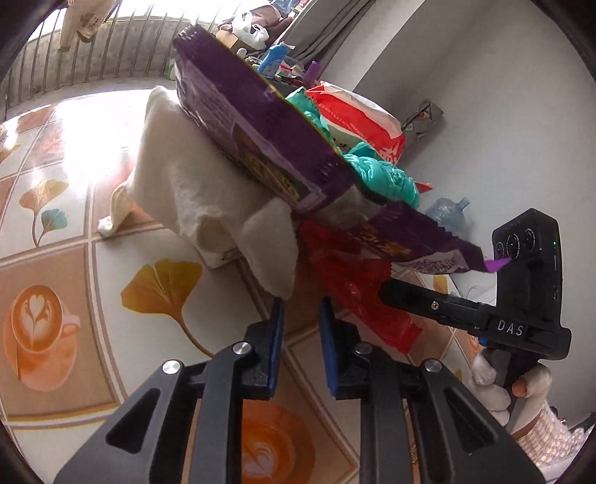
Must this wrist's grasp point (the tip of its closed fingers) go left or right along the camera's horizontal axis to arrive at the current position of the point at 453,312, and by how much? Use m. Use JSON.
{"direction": "right", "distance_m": 0.094}

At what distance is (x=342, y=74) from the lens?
101.3 cm

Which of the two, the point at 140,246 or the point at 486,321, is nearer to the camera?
the point at 486,321

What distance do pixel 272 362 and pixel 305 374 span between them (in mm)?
61

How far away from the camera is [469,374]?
0.622 feet

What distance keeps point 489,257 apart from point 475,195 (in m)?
0.444

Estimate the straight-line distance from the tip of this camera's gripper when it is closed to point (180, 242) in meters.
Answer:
0.086

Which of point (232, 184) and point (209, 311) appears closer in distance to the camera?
point (232, 184)

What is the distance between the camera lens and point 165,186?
0.094 m

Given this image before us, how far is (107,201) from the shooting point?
4.66 inches

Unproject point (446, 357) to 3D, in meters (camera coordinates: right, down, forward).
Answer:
(0.159, 0.115, 0.189)

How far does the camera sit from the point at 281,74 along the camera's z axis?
869 mm

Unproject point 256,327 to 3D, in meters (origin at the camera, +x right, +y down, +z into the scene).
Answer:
(-0.018, 0.033, 0.092)

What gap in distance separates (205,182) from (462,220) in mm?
1490

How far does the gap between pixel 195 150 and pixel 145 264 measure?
2.89 inches

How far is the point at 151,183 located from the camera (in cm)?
9.4

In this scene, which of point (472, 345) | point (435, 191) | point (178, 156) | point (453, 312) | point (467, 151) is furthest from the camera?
point (435, 191)

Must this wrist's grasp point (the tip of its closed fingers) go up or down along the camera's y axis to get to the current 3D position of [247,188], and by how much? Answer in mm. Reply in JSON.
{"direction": "up", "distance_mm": 62}

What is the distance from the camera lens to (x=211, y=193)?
91mm

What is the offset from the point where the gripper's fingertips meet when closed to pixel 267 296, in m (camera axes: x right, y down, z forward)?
(-0.019, -0.006, 0.013)

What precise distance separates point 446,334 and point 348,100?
10.88 inches

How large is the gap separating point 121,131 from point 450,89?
1790 mm

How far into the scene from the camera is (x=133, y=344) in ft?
0.286

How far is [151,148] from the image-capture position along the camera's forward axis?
0.287 feet

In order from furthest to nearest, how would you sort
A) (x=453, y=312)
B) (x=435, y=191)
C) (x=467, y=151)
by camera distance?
(x=435, y=191) > (x=467, y=151) > (x=453, y=312)

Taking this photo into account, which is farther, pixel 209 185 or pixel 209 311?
pixel 209 311

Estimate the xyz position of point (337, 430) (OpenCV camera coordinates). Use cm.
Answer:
(2.4, 11.0, 10.7)
